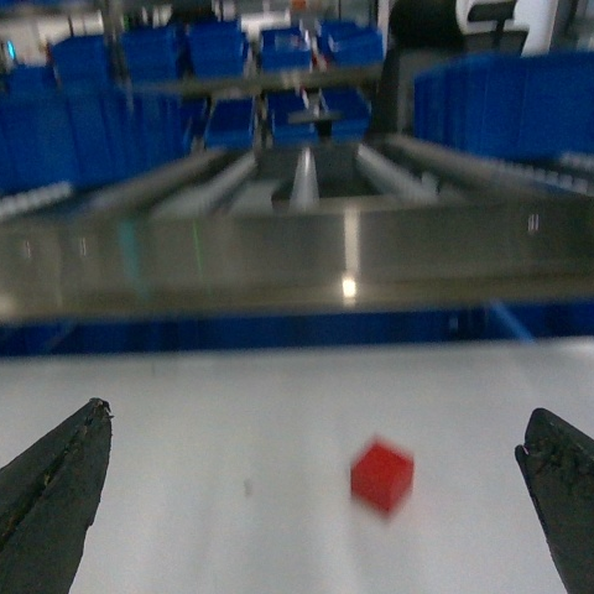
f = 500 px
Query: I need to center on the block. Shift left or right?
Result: right
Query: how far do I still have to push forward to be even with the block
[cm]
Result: 16.9
